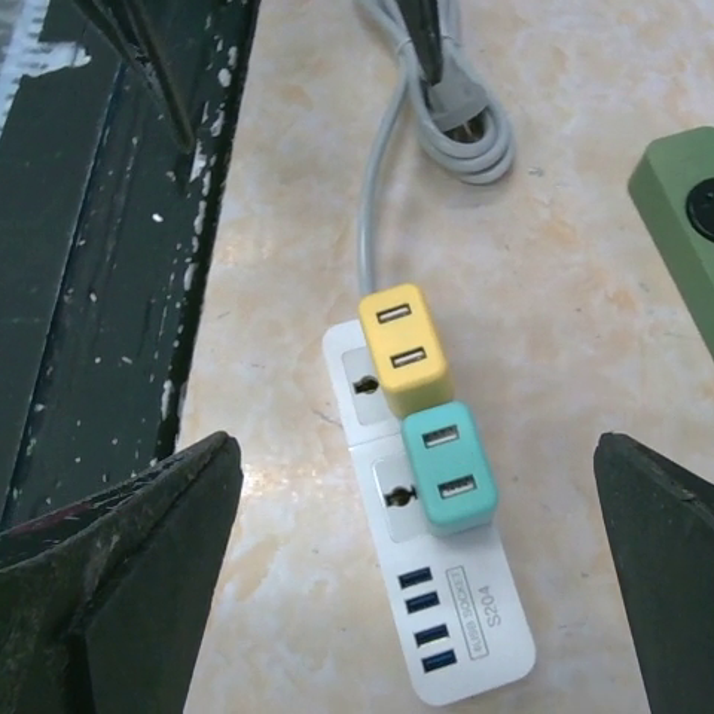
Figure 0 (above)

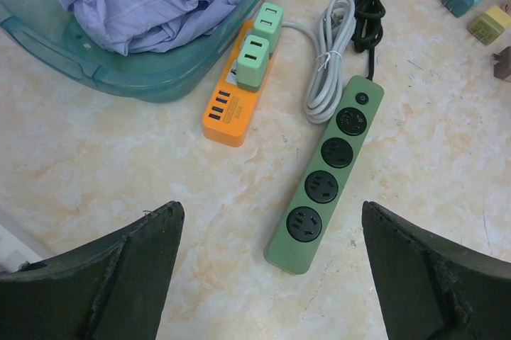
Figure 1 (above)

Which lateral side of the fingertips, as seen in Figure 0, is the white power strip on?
right
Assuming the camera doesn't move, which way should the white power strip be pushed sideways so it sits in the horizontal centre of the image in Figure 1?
right
